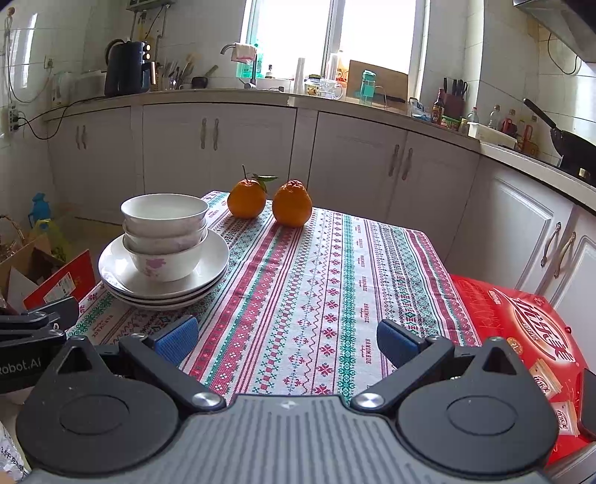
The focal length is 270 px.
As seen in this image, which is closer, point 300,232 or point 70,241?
point 300,232

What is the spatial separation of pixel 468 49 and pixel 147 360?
1.916 metres

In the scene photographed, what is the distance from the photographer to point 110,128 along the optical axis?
1.115 metres

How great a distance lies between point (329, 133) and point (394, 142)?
0.276 m

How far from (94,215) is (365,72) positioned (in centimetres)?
173.3

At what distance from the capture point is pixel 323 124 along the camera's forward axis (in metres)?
1.039

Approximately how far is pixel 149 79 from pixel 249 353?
1435 millimetres

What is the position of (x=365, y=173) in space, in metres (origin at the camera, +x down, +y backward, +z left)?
(-0.349, -1.119, -0.326)

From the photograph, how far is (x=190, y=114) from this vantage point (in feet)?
3.496

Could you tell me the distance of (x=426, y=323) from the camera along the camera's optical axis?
0.355 m

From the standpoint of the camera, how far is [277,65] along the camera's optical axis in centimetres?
139.3

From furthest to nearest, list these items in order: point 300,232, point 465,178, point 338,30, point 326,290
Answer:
point 338,30, point 465,178, point 300,232, point 326,290

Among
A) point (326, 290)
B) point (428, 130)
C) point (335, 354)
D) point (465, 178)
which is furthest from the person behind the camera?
point (465, 178)

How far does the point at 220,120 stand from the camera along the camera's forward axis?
107.1 centimetres

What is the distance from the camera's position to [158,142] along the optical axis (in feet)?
3.750

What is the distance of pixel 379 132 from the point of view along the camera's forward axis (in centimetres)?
102.0

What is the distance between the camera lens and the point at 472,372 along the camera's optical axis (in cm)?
6.1

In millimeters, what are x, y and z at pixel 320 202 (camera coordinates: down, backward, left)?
(-235, -1213, -141)

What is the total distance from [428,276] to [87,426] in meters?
0.523

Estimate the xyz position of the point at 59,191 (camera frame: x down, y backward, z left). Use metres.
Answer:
(-0.425, -1.345, 1.530)

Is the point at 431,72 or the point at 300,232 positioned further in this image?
the point at 431,72

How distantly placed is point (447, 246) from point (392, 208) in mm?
364

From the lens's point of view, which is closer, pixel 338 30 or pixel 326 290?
pixel 326 290
